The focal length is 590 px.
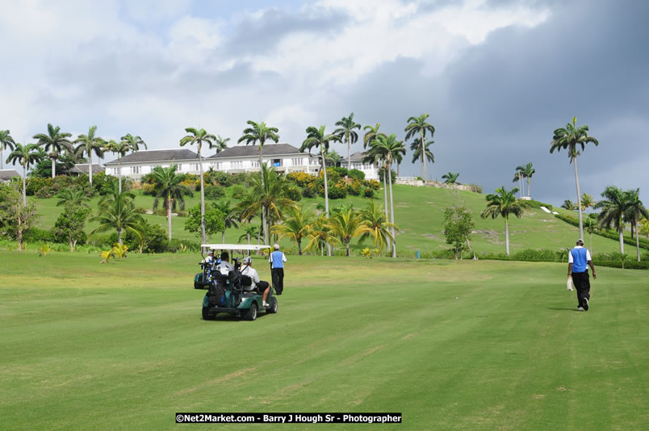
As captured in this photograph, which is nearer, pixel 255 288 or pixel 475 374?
pixel 475 374

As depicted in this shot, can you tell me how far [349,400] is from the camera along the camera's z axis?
739 cm

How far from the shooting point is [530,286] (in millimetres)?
27609

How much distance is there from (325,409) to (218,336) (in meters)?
6.72

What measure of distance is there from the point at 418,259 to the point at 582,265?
164 feet

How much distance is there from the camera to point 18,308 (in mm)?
19703

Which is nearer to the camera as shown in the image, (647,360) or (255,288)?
(647,360)

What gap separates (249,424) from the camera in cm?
658

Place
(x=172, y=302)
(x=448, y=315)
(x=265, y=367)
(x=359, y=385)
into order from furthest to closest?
(x=172, y=302)
(x=448, y=315)
(x=265, y=367)
(x=359, y=385)

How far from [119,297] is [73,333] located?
1115 cm

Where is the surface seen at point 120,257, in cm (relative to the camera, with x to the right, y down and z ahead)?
(-1934, 402, 5553)

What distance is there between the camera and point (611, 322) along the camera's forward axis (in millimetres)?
13922

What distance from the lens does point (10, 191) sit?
213 feet

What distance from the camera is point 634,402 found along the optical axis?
22.7 feet

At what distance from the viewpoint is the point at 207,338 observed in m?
13.0

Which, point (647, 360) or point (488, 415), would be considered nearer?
point (488, 415)

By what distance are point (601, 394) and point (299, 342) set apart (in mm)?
6437

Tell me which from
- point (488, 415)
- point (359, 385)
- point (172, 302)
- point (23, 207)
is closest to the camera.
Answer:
point (488, 415)

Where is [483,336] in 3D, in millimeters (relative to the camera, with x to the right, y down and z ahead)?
(3380, 2572, 12469)

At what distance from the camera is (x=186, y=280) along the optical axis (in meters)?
37.9

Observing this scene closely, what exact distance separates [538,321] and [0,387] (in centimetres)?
1171

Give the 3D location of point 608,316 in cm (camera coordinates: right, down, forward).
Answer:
(729, 260, 1504)

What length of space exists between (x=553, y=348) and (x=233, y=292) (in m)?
8.60
